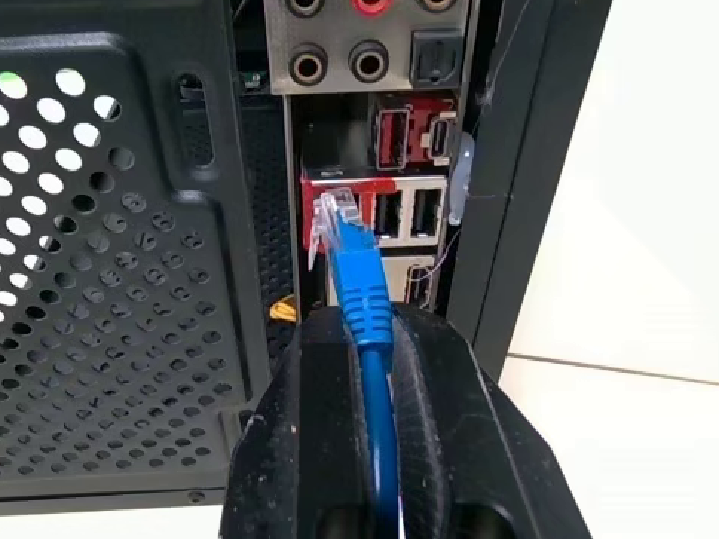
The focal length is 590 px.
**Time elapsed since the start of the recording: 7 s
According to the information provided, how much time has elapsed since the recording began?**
Seven seconds (7 s) have elapsed since the recording began.

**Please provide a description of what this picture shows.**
A black gripper holds a blue cable with a clear plastic connector in front of a panel of sockets on a black case.

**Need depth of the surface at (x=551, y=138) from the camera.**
12.5 cm

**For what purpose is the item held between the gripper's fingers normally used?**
It is normally used to connect a device to a wired computer network.

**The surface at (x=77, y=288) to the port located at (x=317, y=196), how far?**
6.0 cm

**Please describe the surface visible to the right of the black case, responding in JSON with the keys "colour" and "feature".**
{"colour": "white", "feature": "a thin dark line running across it"}

